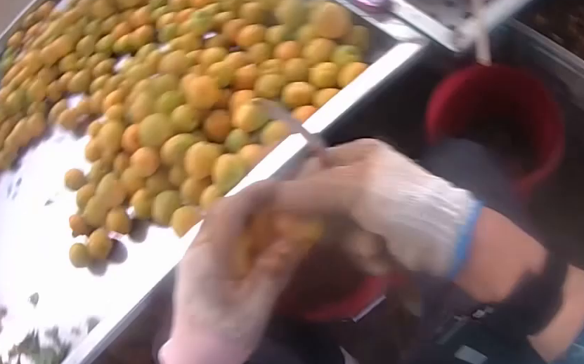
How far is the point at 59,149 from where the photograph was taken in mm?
775

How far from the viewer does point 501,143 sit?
88.8 centimetres

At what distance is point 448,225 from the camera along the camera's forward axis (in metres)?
0.255

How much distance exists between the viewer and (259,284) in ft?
0.900

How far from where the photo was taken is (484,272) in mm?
257

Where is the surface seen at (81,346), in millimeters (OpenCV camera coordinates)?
(-302, 222, 528)

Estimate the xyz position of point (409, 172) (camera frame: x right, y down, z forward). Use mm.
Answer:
(76, -6, 277)

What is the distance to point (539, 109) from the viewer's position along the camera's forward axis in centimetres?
78.7

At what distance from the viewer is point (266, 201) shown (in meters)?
0.294

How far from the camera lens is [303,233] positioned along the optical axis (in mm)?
295

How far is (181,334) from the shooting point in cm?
26.6

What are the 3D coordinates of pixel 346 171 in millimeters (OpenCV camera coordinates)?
(35, -7, 284)
